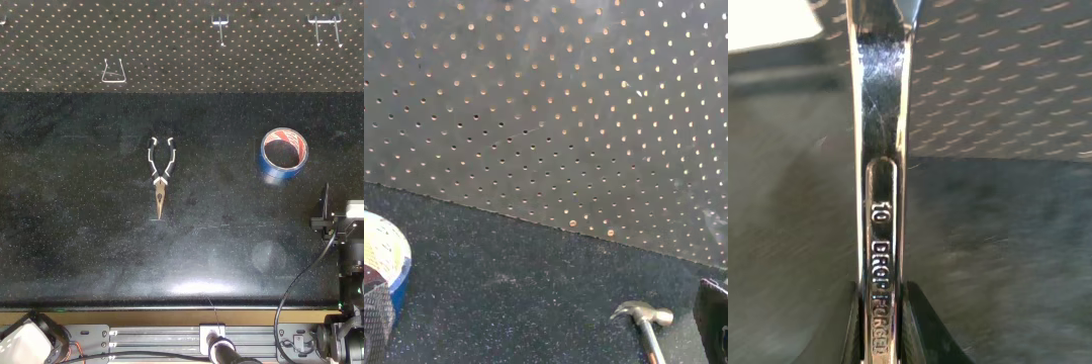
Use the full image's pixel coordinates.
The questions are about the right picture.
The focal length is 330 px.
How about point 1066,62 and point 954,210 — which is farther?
point 954,210

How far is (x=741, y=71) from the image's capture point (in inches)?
22.69

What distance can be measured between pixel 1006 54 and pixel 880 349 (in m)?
0.212

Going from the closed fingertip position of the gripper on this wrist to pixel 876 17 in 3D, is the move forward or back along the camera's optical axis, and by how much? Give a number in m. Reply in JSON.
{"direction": "back", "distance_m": 0.031}

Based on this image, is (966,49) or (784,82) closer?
(966,49)

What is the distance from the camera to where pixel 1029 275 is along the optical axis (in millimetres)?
290

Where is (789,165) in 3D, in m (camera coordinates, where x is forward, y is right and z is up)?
(0.430, -0.164, 0.023)

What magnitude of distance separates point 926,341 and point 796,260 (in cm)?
31.9

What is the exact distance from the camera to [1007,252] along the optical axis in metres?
0.304

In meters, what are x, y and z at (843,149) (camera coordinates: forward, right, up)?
(0.417, -0.086, 0.042)

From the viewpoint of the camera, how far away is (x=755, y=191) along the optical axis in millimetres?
420

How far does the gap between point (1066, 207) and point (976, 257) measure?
9.2 centimetres

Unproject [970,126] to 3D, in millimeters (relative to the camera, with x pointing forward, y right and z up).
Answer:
(304, 53, 50)

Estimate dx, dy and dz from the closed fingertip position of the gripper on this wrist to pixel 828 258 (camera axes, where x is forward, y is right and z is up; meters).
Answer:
(0.248, -0.077, -0.046)

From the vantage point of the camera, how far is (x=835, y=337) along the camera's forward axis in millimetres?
67

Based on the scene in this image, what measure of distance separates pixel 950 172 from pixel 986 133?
2.69 inches

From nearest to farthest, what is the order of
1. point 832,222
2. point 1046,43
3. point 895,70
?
point 895,70 → point 1046,43 → point 832,222

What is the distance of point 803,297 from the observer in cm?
32.8

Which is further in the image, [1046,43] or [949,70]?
[949,70]

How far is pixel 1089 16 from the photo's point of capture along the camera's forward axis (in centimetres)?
20.4

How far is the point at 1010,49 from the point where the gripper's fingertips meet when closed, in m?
0.201

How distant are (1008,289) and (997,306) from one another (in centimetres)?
1.7

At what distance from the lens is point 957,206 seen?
0.338m

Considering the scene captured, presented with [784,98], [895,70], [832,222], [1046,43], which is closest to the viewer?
[895,70]

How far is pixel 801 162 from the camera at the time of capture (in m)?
0.426

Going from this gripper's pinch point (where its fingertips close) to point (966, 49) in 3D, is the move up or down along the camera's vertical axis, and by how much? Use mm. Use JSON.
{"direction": "up", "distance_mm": 130}
